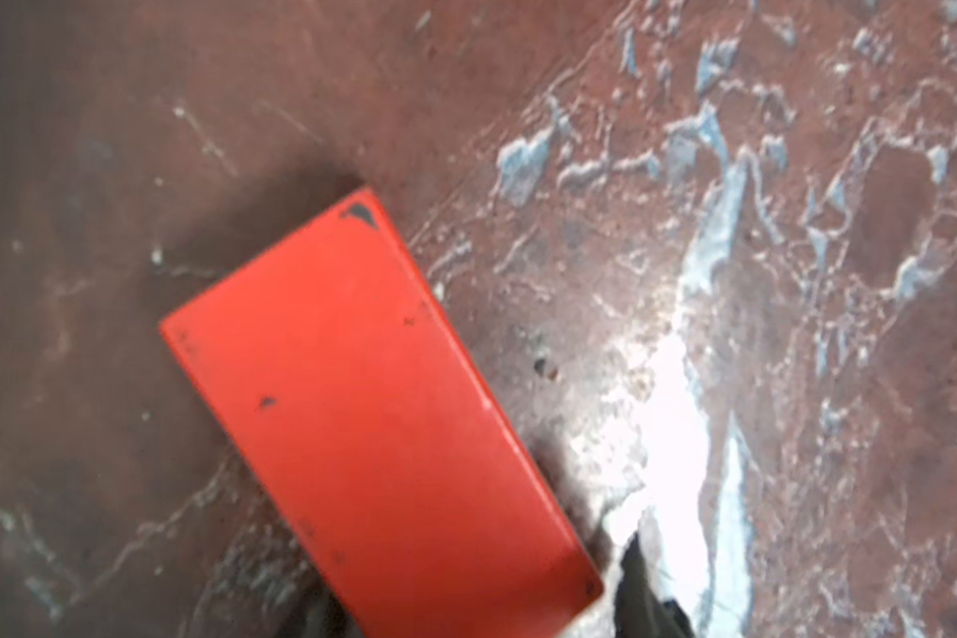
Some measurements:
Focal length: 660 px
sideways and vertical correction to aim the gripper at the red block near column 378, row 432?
1.2 centimeters left, then 2.9 centimeters up
